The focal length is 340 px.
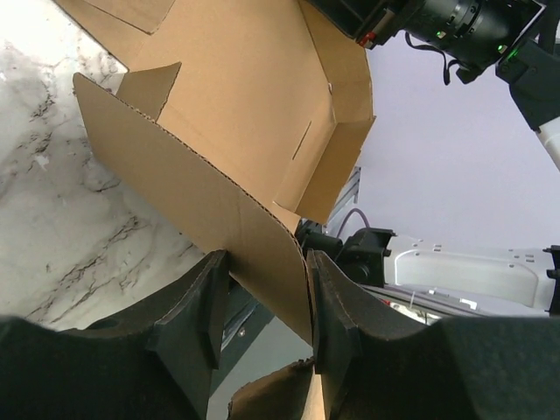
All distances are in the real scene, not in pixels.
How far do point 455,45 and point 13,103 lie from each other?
349 mm

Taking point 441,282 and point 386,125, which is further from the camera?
point 386,125

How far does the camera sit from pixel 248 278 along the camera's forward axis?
15.0 cm

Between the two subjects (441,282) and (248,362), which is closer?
(441,282)

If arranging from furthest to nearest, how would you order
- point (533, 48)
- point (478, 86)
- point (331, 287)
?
point (478, 86) > point (533, 48) > point (331, 287)

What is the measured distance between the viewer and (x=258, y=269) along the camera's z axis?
142mm

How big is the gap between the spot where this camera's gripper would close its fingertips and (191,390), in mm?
72

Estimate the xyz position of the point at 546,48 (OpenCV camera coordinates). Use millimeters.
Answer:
(225, -142, 290)

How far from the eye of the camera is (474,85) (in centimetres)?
62.7

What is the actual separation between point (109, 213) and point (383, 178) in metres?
0.65

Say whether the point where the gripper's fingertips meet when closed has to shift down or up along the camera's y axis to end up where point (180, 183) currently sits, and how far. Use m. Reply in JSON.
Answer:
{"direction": "up", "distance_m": 0.032}

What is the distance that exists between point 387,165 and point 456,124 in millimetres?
160

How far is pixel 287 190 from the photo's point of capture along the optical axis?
459 millimetres

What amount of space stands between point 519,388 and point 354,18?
0.36 metres

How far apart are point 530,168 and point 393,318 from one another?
2.374 ft

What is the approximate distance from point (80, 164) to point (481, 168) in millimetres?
702

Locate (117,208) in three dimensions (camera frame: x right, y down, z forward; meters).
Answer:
(-0.116, -0.004, 0.240)

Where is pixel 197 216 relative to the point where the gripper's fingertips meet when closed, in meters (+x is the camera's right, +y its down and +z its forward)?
(-0.032, -0.018, 0.005)

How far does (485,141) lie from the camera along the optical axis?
0.66 meters

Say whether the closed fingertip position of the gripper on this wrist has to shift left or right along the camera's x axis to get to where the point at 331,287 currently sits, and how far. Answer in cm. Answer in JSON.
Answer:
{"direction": "right", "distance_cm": 2.0}

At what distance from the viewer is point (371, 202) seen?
82.0 cm

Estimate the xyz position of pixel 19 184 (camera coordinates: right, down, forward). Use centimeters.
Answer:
(-14.1, -1.6, 18.1)

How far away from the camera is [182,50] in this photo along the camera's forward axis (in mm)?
254

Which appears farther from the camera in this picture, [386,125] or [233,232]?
[386,125]

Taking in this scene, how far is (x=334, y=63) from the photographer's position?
42.5 cm

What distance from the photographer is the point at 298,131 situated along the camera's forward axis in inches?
17.23

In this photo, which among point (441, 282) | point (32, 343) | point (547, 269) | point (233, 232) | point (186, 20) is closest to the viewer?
point (32, 343)
